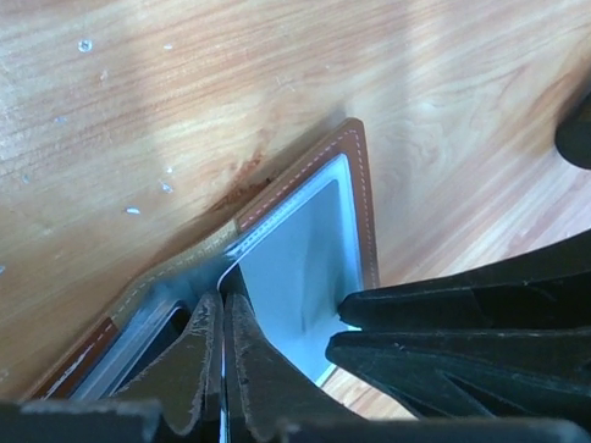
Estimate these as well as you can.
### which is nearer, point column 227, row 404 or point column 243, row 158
point column 227, row 404

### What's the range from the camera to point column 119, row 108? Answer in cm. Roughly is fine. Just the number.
12

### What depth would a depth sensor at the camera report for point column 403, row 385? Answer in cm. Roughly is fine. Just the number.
18

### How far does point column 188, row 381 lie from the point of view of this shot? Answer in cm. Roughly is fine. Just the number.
8

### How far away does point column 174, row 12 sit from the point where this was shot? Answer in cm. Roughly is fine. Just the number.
12

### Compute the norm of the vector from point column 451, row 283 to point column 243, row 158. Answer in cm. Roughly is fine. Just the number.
8

